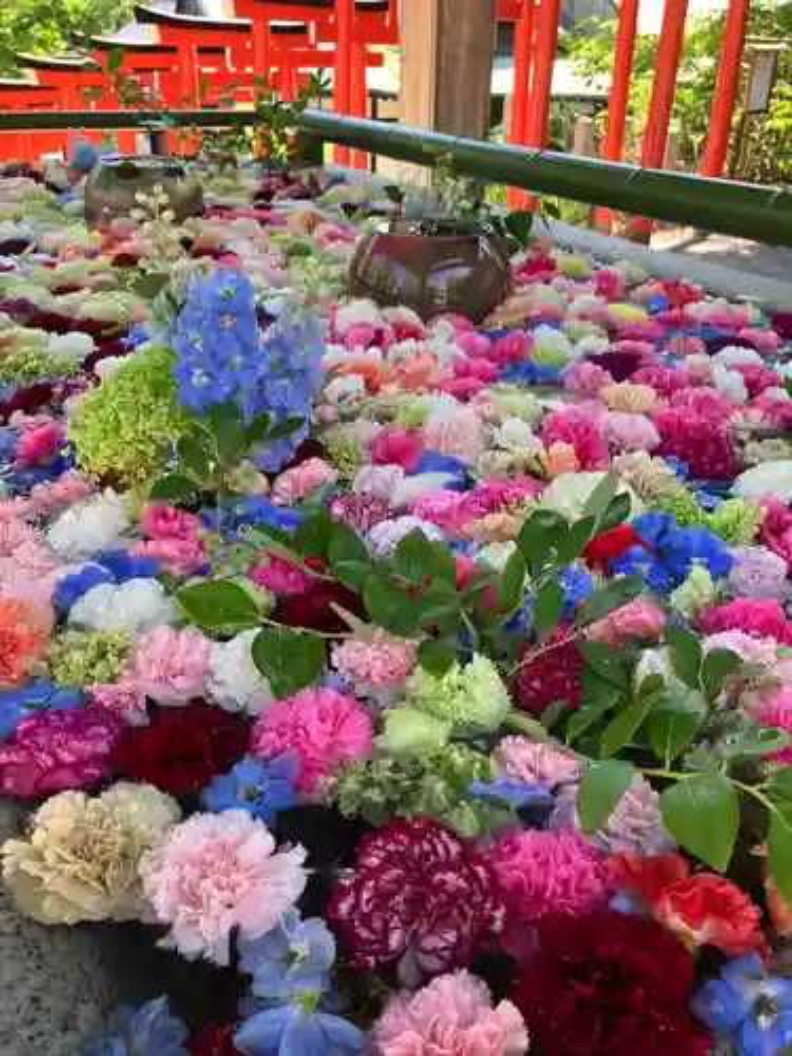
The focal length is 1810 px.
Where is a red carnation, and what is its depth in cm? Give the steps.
Pixel: (415, 900)
Endpoints: (336, 926), (493, 875)
Apparent size = sqrt((493 - 336)**2 + (926 - 875)**2) = 165 px
Real size ~ 7.4 cm
Distance = focal length * real size / apparent size = 1810 * 7.4 / 165 = 81.2 cm
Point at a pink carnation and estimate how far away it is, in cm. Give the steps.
Pixel: (220, 881)
Endpoints: (153, 904), (305, 854)
Apparent size = sqrt((305 - 153)**2 + (904 - 854)**2) = 160 px
Real size ~ 7.3 cm
Distance = focal length * real size / apparent size = 1810 * 7.3 / 160 = 82.6 cm
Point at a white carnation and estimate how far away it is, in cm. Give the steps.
Pixel: (125, 607)
Endpoints: (70, 611), (176, 605)
Apparent size = sqrt((176 - 70)**2 + (611 - 605)**2) = 106 px
Real size ~ 6.1 cm
Distance = focal length * real size / apparent size = 1810 * 6.1 / 106 = 104.2 cm
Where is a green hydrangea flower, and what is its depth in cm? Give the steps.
Pixel: (129, 419)
Endpoints: (98, 474), (170, 351)
Apparent size = sqrt((170 - 98)**2 + (474 - 351)**2) = 143 px
Real size ~ 9.5 cm
Distance = focal length * real size / apparent size = 1810 * 9.5 / 143 = 120.2 cm
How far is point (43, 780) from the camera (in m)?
0.902
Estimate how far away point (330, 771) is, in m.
0.913
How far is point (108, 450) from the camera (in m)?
1.204
